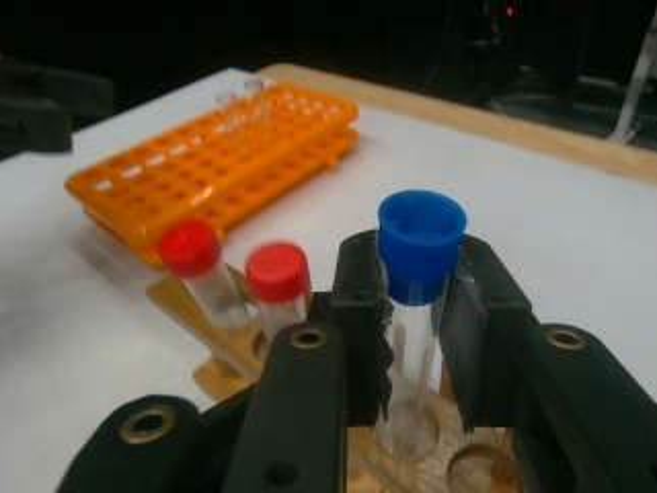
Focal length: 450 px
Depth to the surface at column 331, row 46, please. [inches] Approx. 65.4 inches
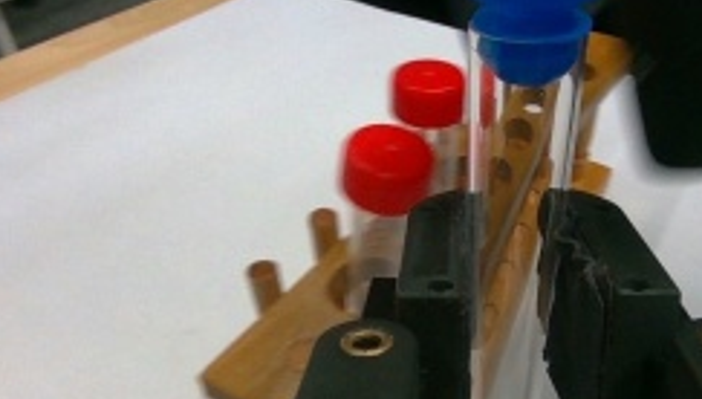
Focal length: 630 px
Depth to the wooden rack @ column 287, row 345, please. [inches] Approx. 6.2 inches
